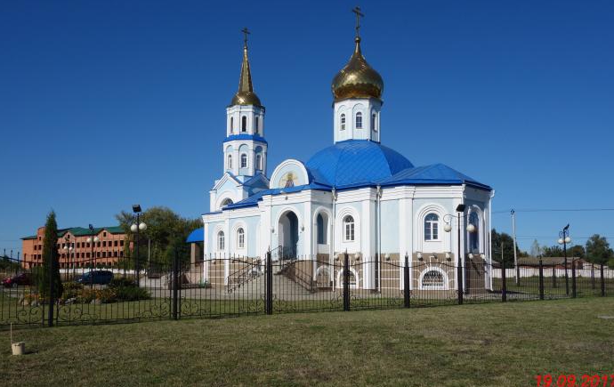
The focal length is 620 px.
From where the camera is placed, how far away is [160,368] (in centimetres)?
861

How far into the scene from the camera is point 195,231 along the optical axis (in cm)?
4760

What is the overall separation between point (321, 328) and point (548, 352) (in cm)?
463

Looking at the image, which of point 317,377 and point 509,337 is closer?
point 317,377

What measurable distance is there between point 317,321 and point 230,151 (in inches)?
1128

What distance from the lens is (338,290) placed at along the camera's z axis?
97.6 feet

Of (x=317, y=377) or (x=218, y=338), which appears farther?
(x=218, y=338)

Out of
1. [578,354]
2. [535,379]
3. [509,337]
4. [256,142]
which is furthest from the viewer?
[256,142]

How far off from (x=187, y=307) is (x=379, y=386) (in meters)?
11.7

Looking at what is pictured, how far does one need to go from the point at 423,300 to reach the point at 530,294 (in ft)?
23.4

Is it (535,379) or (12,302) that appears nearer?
(535,379)

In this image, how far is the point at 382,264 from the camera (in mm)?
29222

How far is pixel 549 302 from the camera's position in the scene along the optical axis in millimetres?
20840

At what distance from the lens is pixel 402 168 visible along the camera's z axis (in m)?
33.6

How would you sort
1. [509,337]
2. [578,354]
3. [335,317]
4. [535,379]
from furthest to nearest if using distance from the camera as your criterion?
[335,317] → [509,337] → [578,354] → [535,379]

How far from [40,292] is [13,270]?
657 cm

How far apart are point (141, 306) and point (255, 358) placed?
1131 cm

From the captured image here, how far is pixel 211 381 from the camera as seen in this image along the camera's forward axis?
7.90 meters

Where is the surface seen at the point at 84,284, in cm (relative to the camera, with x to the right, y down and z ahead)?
(-977, 400, 2727)

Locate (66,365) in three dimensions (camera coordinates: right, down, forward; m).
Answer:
(-3.45, 2.46, 8.89)

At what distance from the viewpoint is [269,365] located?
29.3 ft

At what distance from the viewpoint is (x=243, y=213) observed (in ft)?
117

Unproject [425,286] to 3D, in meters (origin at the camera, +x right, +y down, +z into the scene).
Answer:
(5.33, 4.20, 27.80)
